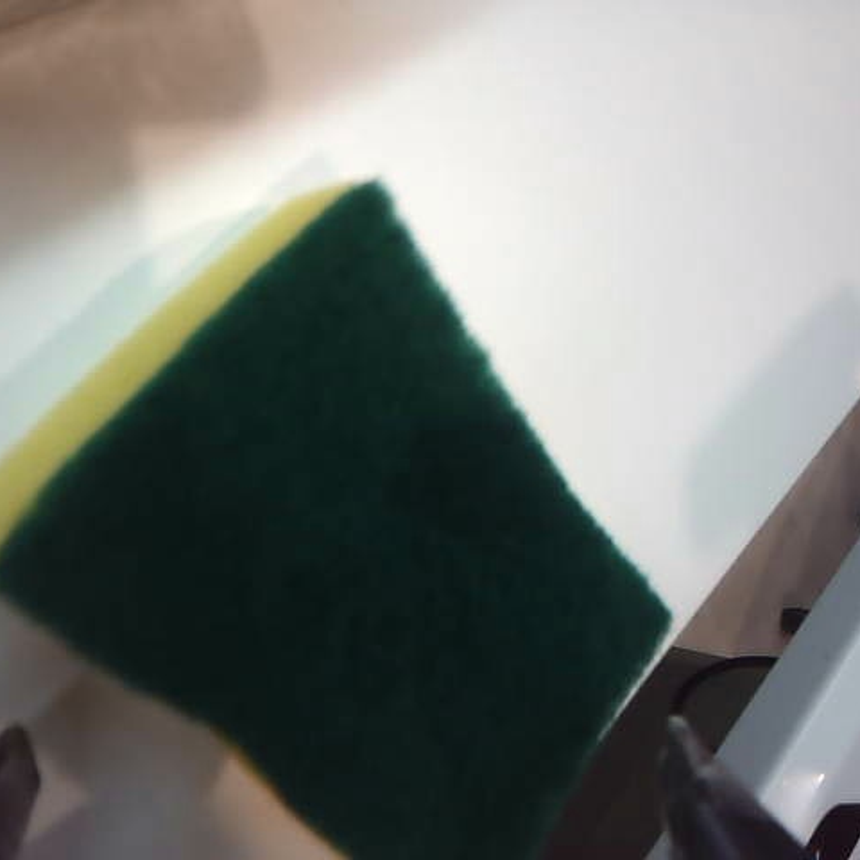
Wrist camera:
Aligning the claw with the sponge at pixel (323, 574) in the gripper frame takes 5 millimeters to the left and 9 millimeters up.
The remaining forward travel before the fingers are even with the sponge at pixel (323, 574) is 22 millimeters.
